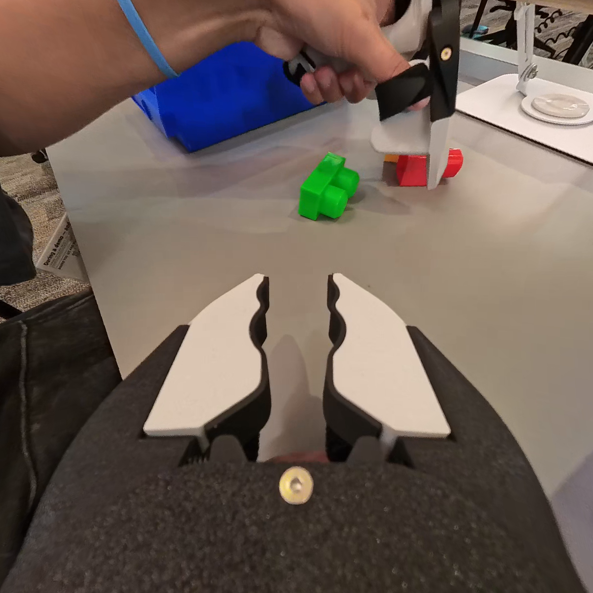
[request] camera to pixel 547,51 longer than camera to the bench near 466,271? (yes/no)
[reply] Yes.
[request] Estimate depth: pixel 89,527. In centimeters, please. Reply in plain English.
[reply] Seen from the camera, pixel 89,527 lies at a depth of 4.7 centimetres.
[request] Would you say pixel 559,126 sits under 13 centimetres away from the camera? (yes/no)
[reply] No.
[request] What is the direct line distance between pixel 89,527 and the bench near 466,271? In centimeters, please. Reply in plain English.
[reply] The distance separating pixel 89,527 and the bench near 466,271 is roughly 25.4 centimetres.
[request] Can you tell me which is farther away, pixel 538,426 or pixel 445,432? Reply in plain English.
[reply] Between pixel 538,426 and pixel 445,432, the more distant from the lens is pixel 538,426.
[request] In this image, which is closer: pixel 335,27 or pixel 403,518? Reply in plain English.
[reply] Pixel 335,27 and pixel 403,518 differ in depth, and the closer of them is pixel 403,518.
